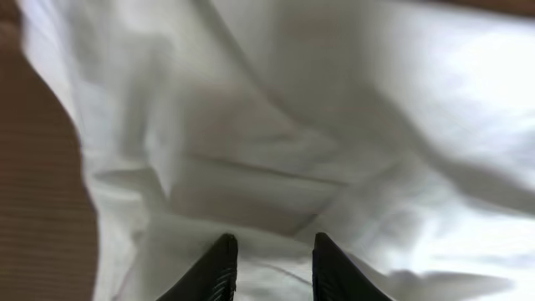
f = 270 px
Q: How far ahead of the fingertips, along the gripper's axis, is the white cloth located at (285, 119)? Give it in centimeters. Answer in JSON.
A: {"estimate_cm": 4.2}
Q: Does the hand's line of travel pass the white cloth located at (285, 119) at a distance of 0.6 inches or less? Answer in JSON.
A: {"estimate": false}
